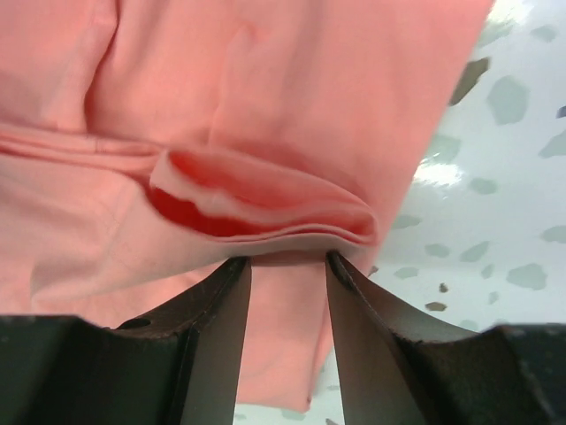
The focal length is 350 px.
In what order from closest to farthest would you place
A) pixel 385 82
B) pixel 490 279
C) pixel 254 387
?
pixel 385 82
pixel 490 279
pixel 254 387

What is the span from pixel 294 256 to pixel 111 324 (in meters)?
0.112

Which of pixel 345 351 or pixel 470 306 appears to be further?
pixel 470 306

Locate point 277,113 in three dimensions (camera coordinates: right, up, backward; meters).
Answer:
(-0.005, 0.040, -0.133)

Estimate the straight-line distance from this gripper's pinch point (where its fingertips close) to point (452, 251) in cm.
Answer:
8.0

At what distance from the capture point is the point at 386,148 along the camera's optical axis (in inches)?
5.35

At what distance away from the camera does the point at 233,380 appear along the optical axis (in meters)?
0.108

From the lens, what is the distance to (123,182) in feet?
0.466

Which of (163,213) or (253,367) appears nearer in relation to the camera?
(163,213)

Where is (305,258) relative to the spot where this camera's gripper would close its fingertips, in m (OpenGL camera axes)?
(0.008, 0.000, -0.007)

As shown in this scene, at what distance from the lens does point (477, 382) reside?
0.037 metres

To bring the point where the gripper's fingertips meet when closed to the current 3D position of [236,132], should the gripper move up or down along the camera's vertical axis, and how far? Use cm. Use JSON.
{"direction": "up", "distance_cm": 5.2}

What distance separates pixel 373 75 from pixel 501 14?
0.048 meters

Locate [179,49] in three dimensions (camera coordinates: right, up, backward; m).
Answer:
(-0.042, 0.064, -0.130)

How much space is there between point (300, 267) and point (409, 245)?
0.053 meters

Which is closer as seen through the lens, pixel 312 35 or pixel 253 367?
pixel 312 35

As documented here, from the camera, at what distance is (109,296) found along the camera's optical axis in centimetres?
18.1

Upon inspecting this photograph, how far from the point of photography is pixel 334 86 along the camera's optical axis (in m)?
0.129

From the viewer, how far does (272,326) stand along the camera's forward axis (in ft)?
0.585

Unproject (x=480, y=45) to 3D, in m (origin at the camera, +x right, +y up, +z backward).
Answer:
(0.069, 0.062, -0.124)

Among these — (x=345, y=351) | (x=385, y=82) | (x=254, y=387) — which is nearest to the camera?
(x=345, y=351)

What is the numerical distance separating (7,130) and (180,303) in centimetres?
11.6

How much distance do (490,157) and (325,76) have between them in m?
0.076

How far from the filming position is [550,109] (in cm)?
13.1

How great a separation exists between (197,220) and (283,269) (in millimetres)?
48

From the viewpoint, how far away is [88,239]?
156 millimetres

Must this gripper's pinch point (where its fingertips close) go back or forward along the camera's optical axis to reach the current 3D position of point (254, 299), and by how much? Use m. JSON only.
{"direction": "forward", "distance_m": 0.023}
